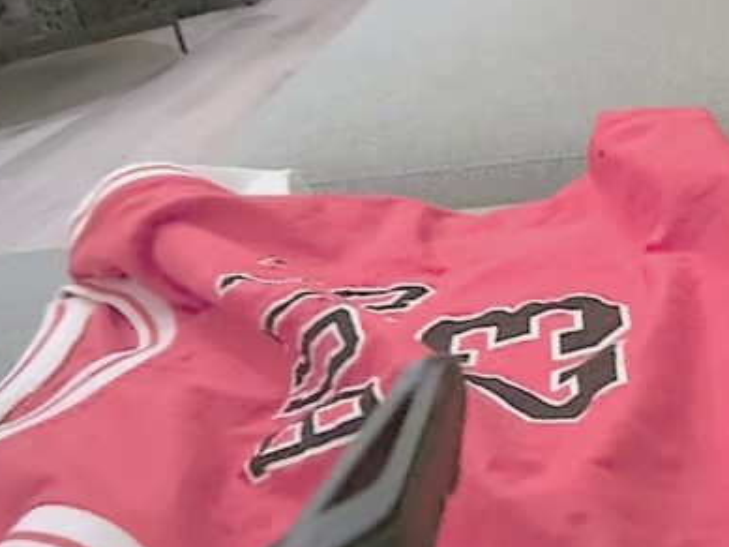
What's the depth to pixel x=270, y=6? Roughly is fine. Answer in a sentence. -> From the lens, pixel x=270, y=6 is about 3.07 meters away.
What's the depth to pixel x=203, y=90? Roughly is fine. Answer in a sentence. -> From the lens, pixel x=203, y=90 is about 2.33 meters away.
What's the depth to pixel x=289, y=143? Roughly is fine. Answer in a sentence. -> From the lens, pixel x=289, y=143 is about 0.73 meters away.
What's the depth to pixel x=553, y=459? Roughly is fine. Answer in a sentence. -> From the lens, pixel x=553, y=459 is about 0.23 meters away.
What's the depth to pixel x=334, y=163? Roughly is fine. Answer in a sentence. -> From the lens, pixel x=334, y=163 is about 0.69 meters away.
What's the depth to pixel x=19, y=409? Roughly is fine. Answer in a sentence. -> From the lens, pixel x=19, y=409 is about 0.38 meters away.
